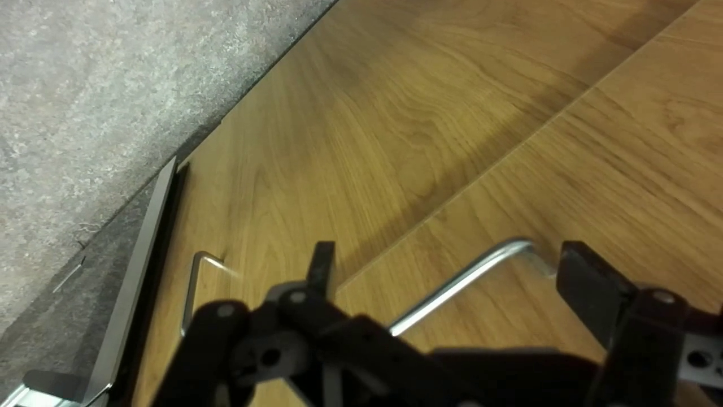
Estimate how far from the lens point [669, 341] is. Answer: About 90 mm.
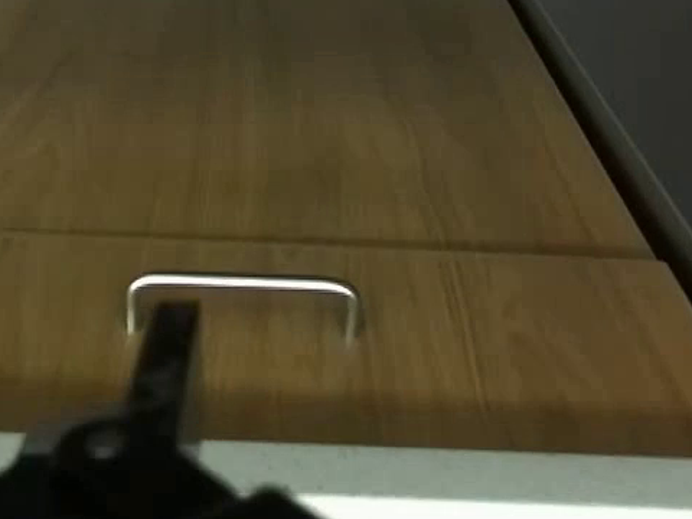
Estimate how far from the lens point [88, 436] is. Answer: About 115 mm.
